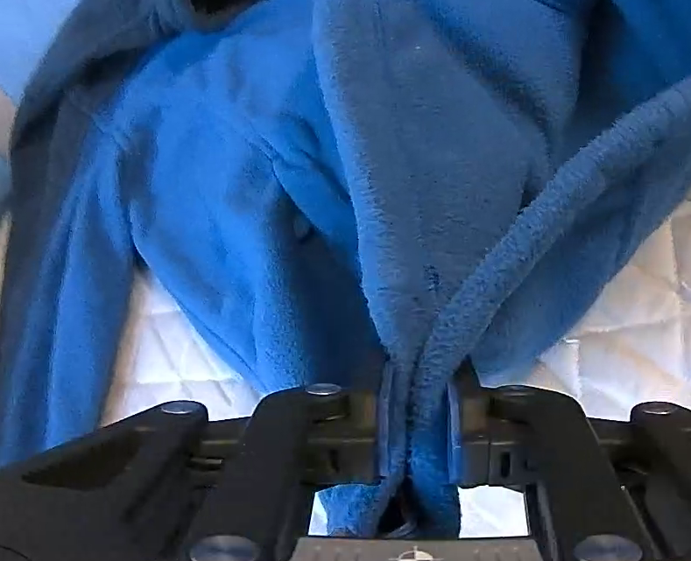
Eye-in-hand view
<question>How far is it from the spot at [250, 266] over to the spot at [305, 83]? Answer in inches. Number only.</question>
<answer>5.0</answer>
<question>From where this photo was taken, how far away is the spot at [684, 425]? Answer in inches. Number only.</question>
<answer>3.3</answer>
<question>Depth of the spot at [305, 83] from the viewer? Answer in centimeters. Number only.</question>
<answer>37.9</answer>
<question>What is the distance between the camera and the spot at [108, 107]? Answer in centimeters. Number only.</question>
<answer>48.5</answer>
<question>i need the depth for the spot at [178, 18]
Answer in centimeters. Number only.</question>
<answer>43.8</answer>
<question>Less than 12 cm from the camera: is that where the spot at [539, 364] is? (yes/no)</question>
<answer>no</answer>
